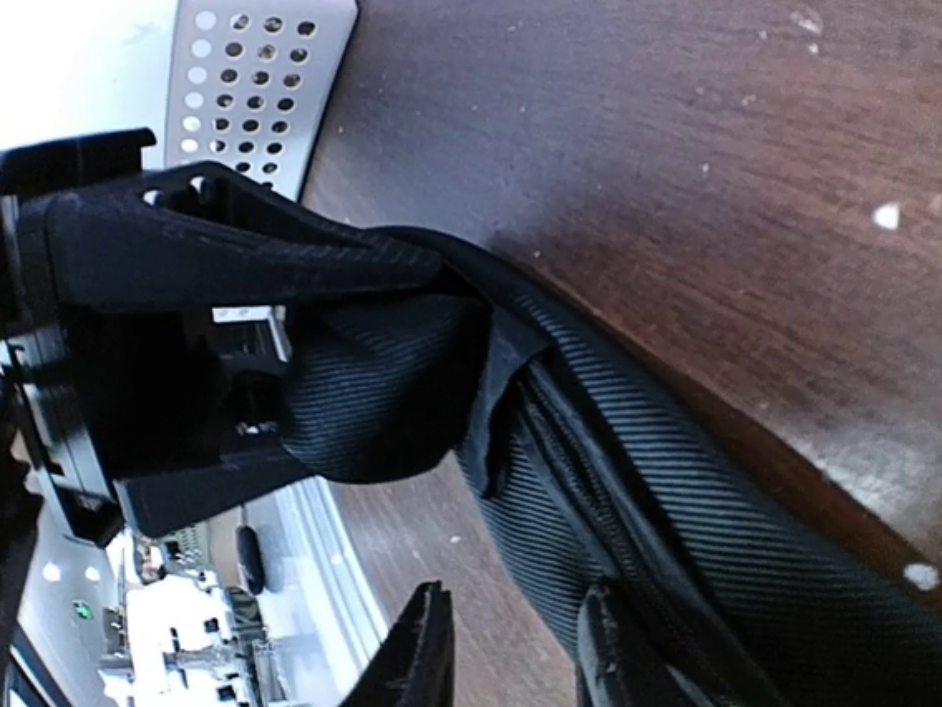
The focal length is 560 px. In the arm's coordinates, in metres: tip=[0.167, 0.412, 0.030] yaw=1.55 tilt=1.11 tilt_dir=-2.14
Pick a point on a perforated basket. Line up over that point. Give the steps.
Perforated basket: pixel (266, 19)
Where the gripper would land: (561, 593)
Gap right in the picture ≈ -0.141 m
Gap up in the picture ≈ 0.190 m
Picture right, in the arm's axes = (cos(yaw), sin(yaw)) = (cos(1.55), sin(1.55)) = (0.021, 1.000)
Picture up, in the arm's axes = (-sin(yaw), cos(yaw)) = (-1.000, 0.021)
Move = gap right * picture right + gap up * picture up = -0.141 * (0.021, 1.000) + 0.190 * (-1.000, 0.021) = (-0.193, -0.137) m
Target = tip + move = (0.167, 0.412) + (-0.193, -0.137) = (-0.026, 0.275) m
Length of the move = sqrt((-0.193)^2 + (-0.137)^2) = 0.237 m
Lined up before moving (within 0.02 m)? 0.237 >= 0.02, so no
